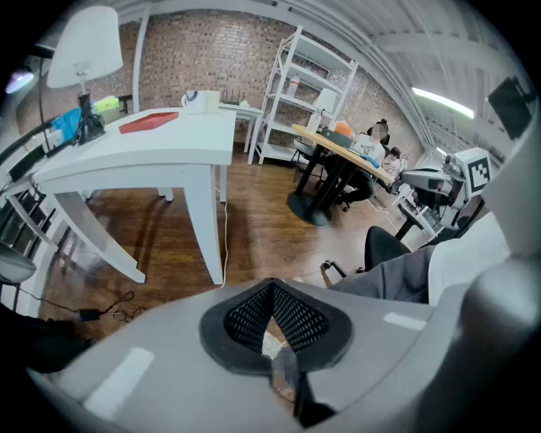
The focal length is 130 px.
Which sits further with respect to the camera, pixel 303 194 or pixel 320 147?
pixel 303 194

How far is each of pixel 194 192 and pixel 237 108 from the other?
162.4 cm

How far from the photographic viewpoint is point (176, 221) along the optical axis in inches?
36.33

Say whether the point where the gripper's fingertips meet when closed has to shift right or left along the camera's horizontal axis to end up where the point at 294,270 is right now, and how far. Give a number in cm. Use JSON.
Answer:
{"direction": "right", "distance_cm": 16.7}

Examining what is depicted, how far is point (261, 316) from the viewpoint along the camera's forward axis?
0.082 metres

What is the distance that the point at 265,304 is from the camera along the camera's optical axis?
8.7cm

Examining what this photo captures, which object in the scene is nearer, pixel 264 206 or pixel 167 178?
pixel 167 178

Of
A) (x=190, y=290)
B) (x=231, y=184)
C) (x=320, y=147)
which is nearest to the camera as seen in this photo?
(x=190, y=290)

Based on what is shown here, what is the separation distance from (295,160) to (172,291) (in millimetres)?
2363

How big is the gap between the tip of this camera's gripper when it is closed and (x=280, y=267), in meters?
0.888

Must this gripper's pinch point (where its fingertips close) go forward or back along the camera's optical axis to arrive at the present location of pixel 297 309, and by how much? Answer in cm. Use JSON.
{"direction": "back", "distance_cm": 4.0}

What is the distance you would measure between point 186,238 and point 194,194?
0.803m

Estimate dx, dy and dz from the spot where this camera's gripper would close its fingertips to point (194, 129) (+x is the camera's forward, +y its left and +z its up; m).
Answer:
(0.128, 0.189, 0.253)

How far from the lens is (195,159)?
7.41 inches

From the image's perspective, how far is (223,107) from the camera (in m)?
1.196

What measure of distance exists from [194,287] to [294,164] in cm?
249.8

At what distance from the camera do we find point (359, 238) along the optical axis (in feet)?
4.774

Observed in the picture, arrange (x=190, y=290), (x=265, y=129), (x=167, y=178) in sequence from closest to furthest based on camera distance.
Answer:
(x=167, y=178) < (x=190, y=290) < (x=265, y=129)

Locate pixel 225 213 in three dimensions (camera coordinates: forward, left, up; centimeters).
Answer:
(113.4, 43.2, 1.5)

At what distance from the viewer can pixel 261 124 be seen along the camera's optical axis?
193.4 cm

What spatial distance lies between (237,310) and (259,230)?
1061 mm

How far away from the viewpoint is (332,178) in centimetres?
102.3

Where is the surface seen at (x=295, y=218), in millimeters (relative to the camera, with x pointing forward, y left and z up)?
(1353, -250, -37)

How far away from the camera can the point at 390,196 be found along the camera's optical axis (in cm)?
264.6

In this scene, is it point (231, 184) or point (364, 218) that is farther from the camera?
point (364, 218)

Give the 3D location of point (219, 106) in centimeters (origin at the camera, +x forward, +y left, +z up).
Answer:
(116.6, 62.0, 127.3)

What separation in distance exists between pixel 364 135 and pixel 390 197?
7.482ft
